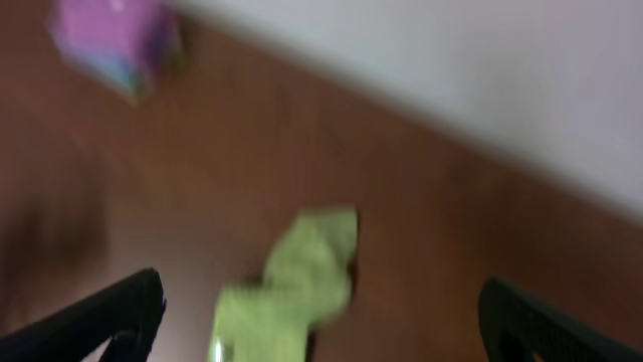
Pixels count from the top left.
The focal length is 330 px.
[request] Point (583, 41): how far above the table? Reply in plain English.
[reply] It's 22.7 centimetres up.
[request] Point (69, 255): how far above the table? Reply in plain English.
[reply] It's 0.0 centimetres up.
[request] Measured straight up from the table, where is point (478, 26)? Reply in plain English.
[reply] It's 19.4 centimetres up.
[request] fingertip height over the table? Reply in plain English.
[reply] The drop is 40.6 centimetres.
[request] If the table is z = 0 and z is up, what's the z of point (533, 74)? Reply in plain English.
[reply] It's 16.2 centimetres up.
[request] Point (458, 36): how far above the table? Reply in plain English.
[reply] It's 16.9 centimetres up.
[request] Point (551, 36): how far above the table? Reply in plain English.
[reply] Its height is 21.8 centimetres.
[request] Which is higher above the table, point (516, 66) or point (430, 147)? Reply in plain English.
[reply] It's point (516, 66).
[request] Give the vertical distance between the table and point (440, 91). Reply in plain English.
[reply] Its height is 6.3 centimetres.
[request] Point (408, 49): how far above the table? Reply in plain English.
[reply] It's 11.5 centimetres up.
